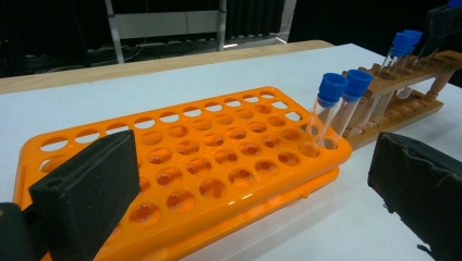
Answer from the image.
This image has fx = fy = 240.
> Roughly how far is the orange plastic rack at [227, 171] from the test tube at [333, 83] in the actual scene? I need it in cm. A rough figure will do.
10 cm
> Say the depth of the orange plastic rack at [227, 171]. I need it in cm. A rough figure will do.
17 cm
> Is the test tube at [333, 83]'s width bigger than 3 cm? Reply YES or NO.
NO
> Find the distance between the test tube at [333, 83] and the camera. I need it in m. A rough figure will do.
0.16 m
